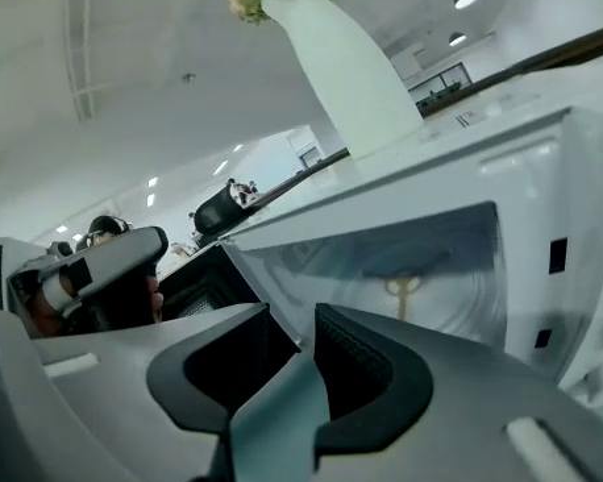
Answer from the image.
<question>Is pixel (195, 310) or is pixel (385, 145) the farther one from the camera?</question>
<answer>Pixel (195, 310)</answer>
<question>How far is it from pixel (195, 310) over to pixel (191, 303) (millimeters)?</question>
<answer>Roughly 12 mm</answer>
<question>For this image, determine the depth of pixel (446, 256). [millimeters]</question>
<answer>Roughly 283 mm</answer>
<question>Estimate the camera's range to pixel (191, 303). [millimeters]</question>
<answer>Roughly 254 mm</answer>
